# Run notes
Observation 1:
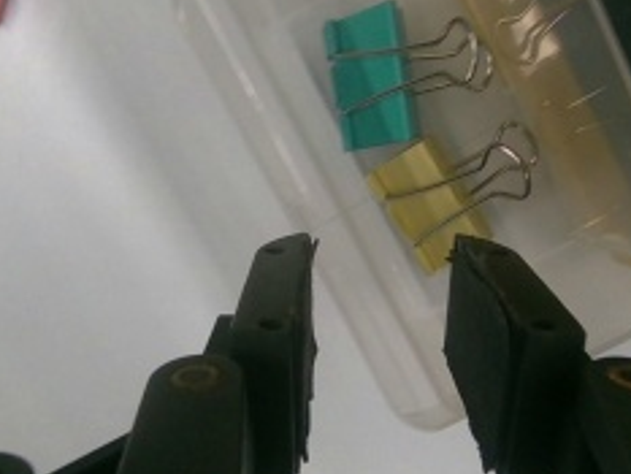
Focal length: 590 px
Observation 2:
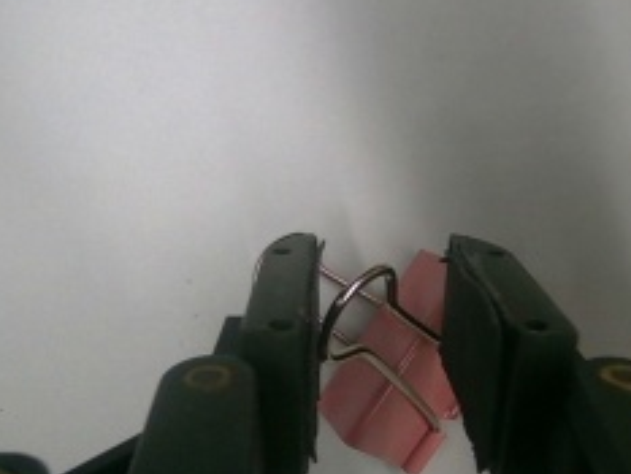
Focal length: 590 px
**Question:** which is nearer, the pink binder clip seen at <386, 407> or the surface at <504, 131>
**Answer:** The pink binder clip seen at <386, 407>.

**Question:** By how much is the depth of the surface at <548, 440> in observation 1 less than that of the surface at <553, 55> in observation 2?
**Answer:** 6.3cm.

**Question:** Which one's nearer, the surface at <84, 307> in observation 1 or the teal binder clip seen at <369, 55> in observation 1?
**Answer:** The teal binder clip seen at <369, 55> in observation 1.

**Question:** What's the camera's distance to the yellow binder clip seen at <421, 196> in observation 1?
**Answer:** About 19.4cm.

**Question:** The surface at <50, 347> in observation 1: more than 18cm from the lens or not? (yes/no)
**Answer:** Yes.

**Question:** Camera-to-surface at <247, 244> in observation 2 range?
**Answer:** About 13.4cm.

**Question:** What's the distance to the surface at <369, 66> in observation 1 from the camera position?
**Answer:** About 18.8cm.

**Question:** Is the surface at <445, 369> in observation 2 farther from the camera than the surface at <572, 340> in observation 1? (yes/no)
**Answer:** Yes.

